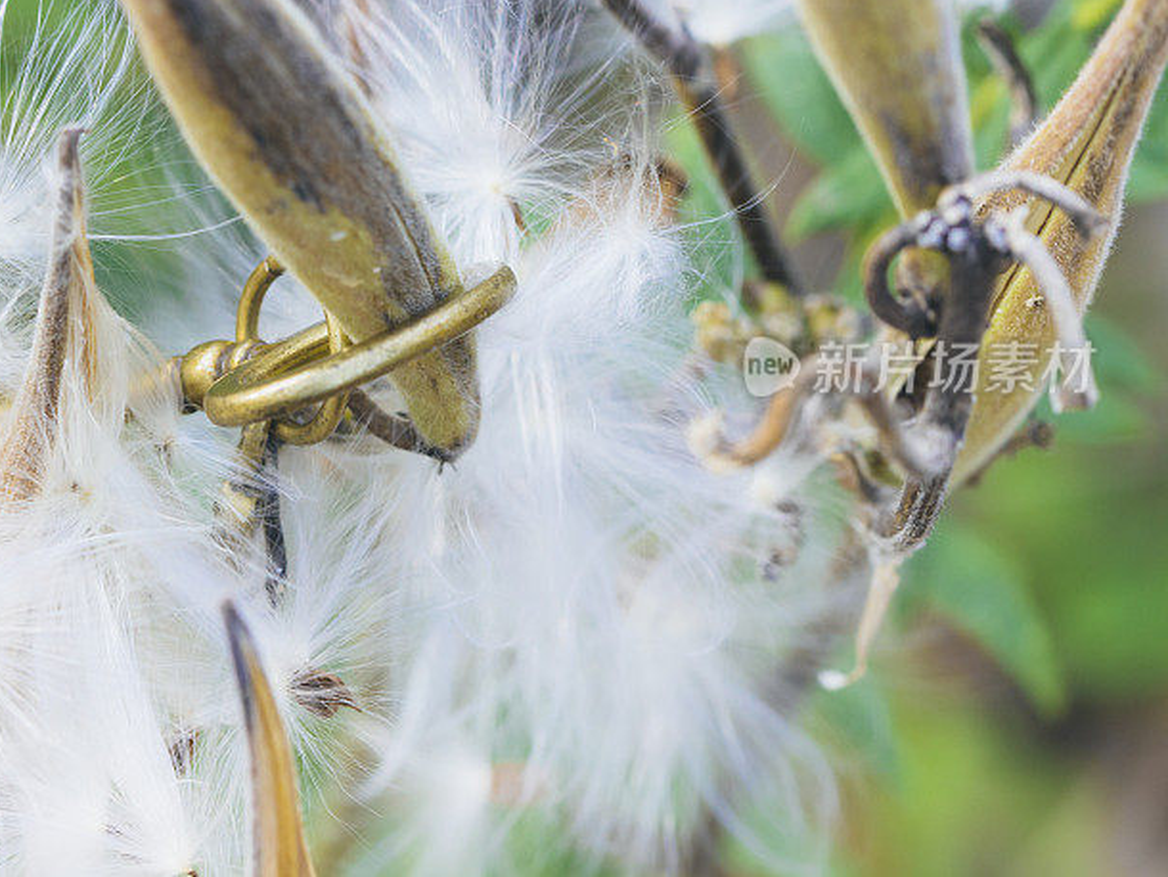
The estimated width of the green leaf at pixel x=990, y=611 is 0.6 in.
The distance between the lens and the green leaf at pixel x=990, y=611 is 13.5 in.
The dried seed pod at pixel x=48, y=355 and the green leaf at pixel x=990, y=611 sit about 7.9 in from each other.
